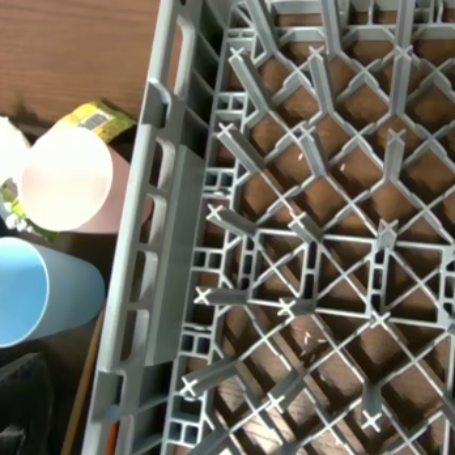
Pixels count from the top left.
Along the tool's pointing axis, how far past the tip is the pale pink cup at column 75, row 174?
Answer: 8.6 in
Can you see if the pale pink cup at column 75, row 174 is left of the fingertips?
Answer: yes
